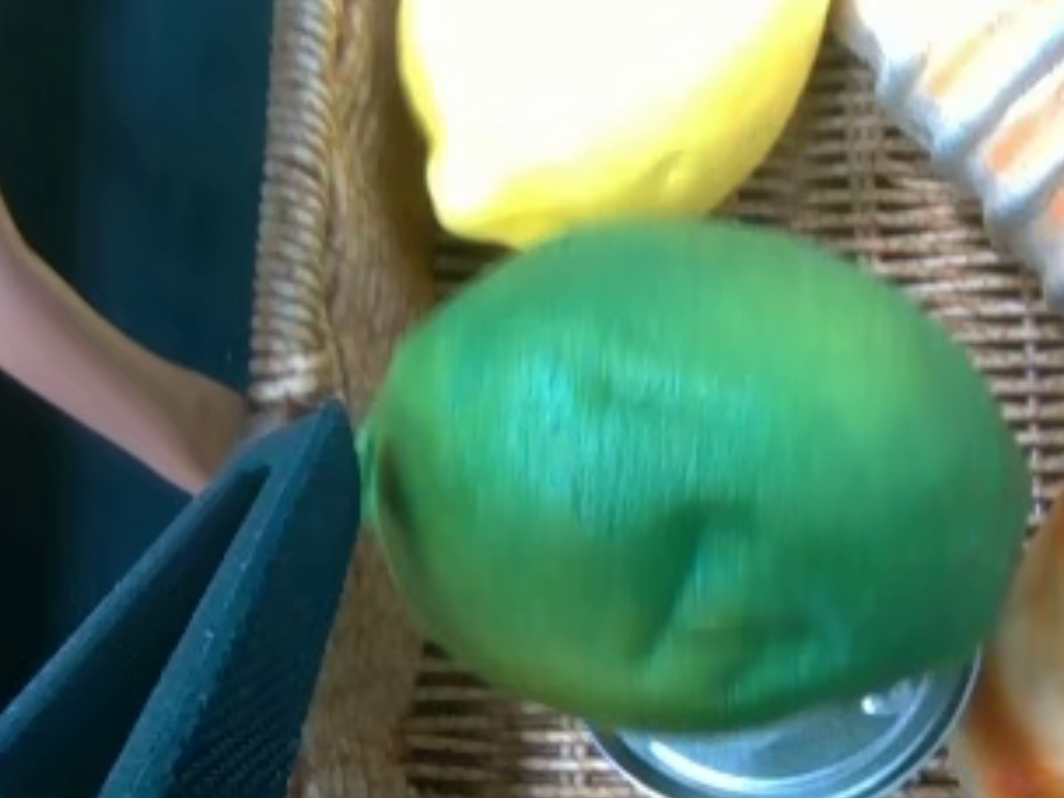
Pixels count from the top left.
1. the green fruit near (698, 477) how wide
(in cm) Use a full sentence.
The green fruit near (698, 477) has a width of 7.1 centimetres.
